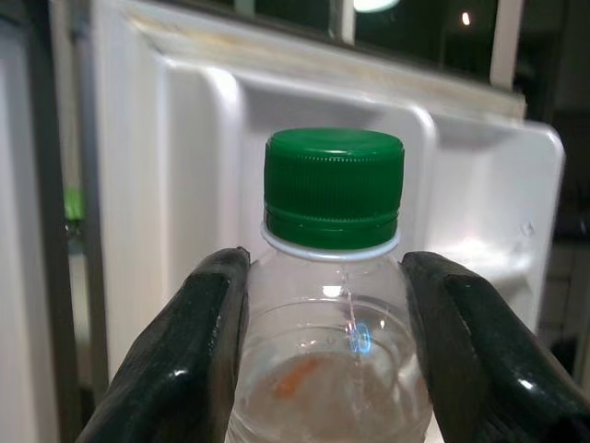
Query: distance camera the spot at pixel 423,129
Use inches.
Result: 10.0 inches
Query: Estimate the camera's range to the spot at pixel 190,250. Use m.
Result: 0.204 meters
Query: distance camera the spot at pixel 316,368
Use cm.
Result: 9.1 centimeters
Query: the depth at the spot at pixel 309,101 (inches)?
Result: 9.0 inches
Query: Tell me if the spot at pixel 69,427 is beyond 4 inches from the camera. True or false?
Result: true
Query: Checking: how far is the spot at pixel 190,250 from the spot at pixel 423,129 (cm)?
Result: 17.1 centimeters
